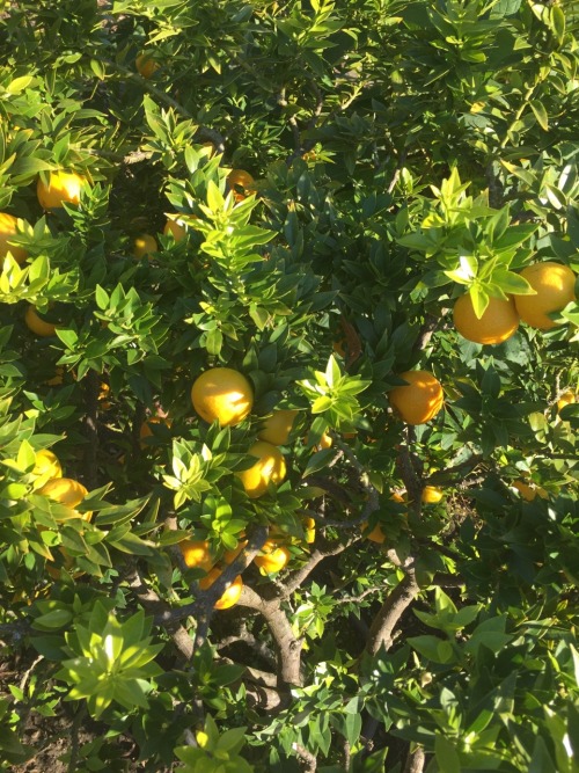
the yellow citrus fruit located at [488, 322] z distance from camera (metres) ... 1.1
